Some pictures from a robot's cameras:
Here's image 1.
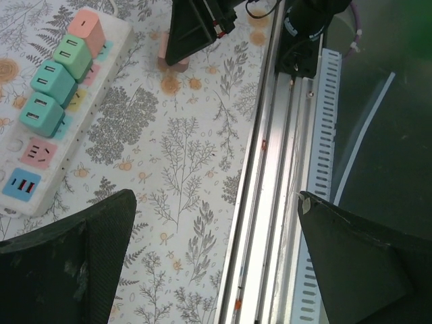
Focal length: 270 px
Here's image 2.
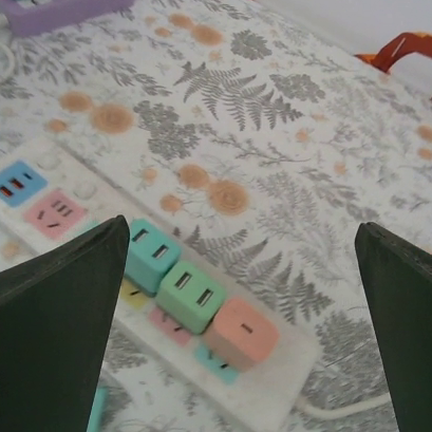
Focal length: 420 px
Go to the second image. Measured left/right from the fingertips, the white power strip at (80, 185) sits fourteen centimetres left.
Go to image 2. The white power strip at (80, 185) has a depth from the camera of thirty-five centimetres.
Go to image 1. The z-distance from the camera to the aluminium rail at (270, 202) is thirty-nine centimetres.
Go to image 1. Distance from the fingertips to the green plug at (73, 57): twenty-eight centimetres.
